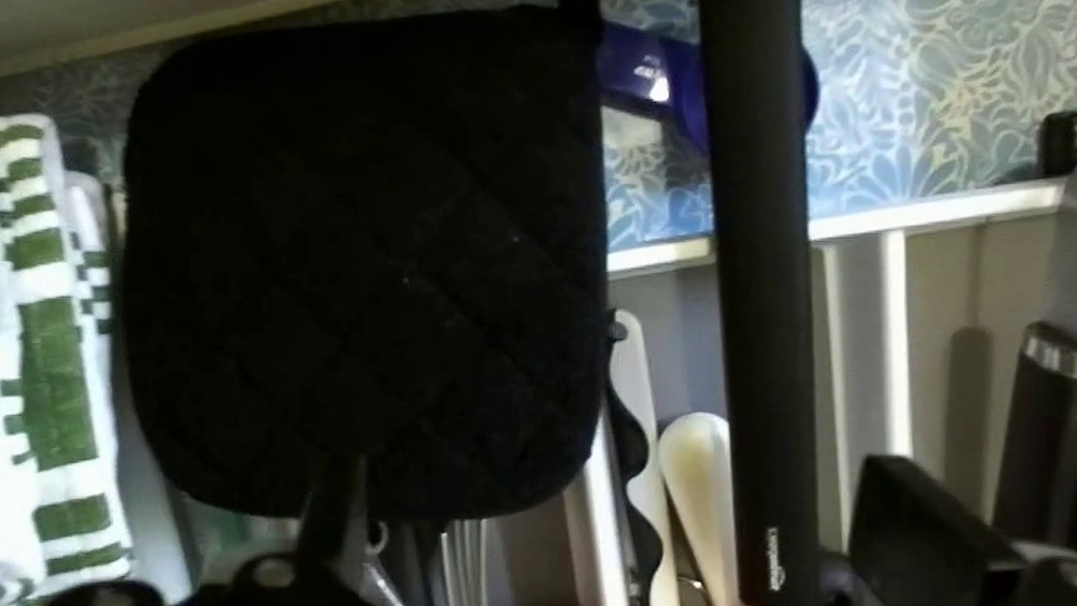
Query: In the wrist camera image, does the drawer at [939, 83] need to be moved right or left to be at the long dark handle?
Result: Left
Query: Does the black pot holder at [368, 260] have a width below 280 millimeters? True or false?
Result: True
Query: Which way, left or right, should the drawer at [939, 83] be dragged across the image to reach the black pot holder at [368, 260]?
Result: Left
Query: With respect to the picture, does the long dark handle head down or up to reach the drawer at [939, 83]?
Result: Up
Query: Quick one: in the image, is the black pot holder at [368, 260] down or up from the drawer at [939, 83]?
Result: Down
